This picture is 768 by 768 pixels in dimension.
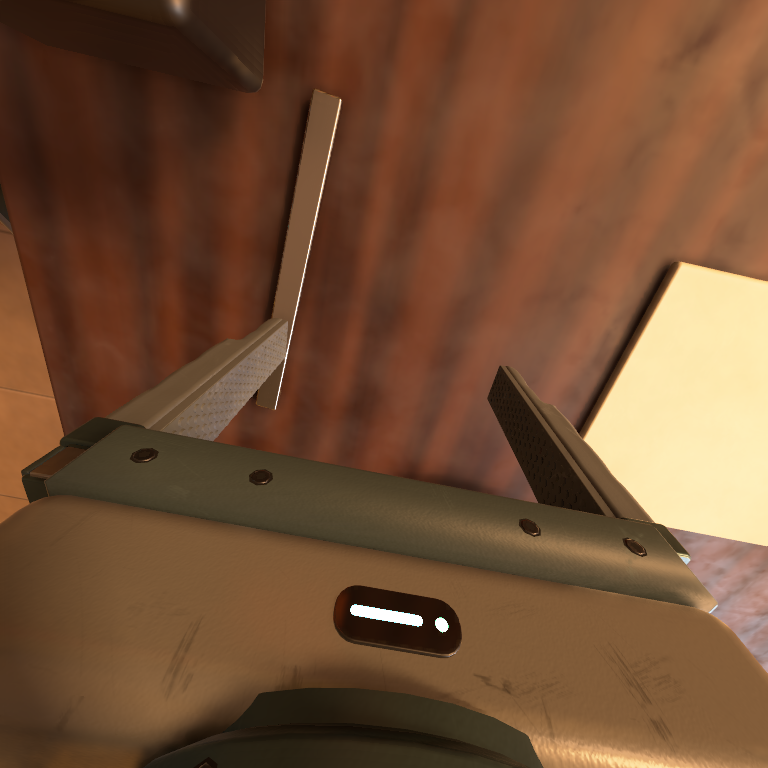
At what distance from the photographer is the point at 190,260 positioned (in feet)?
0.801

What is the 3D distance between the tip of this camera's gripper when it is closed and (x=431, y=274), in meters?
0.077

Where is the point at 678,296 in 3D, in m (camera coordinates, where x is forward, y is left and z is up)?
(0.231, -0.202, 0.060)

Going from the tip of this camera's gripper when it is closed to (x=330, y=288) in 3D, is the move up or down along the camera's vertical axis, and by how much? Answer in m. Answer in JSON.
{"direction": "up", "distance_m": 0.056}

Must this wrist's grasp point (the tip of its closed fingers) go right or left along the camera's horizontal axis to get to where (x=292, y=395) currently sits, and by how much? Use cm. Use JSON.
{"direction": "left", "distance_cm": 8.3}

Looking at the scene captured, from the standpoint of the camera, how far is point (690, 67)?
18.7 centimetres

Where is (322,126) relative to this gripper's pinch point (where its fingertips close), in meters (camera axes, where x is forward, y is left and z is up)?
(-0.008, 0.041, 0.138)

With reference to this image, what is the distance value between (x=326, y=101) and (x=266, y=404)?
8.31 inches

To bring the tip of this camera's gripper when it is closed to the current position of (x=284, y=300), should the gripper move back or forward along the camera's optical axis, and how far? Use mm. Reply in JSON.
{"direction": "forward", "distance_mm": 38}

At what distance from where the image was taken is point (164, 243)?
0.787ft

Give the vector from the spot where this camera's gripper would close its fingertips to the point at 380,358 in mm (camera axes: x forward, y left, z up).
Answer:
(62, 7, 6)

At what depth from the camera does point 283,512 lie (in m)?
0.064

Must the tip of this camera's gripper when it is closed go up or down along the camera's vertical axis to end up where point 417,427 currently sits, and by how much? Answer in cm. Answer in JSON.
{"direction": "down", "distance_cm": 5.2}

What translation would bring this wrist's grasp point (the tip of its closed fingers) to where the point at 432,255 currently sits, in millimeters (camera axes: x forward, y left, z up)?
(27, -29, 75)

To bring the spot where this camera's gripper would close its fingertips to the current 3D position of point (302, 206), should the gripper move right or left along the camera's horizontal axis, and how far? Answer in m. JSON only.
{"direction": "left", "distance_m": 0.057}

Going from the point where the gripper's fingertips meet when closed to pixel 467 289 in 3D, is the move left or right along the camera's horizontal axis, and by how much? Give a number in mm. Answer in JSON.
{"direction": "right", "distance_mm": 56}

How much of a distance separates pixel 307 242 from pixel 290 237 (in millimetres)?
12

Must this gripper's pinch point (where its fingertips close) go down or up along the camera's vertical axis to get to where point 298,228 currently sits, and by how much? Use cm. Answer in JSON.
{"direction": "up", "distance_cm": 8.9}

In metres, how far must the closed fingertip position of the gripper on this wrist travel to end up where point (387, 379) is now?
0.070
